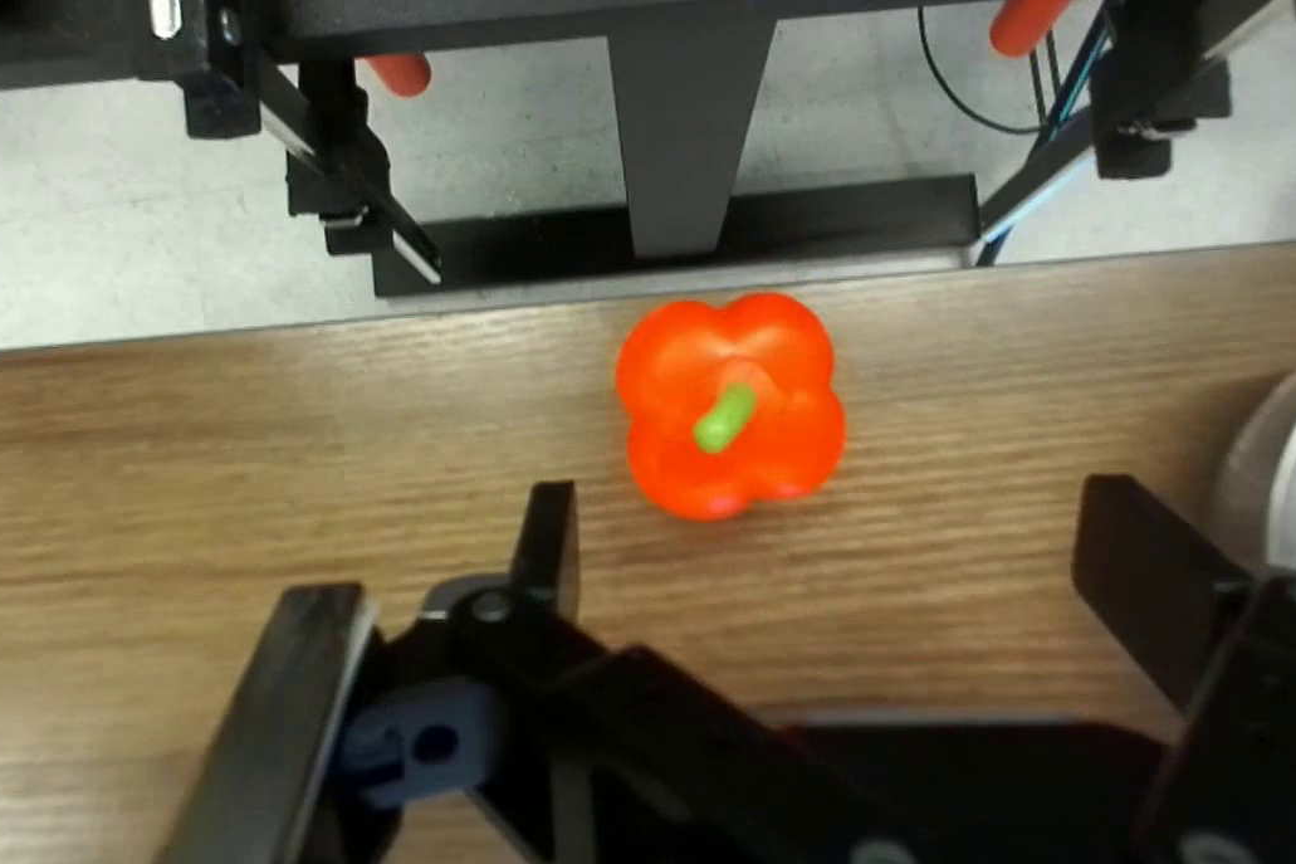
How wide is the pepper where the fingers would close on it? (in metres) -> 0.047
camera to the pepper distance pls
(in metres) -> 0.212
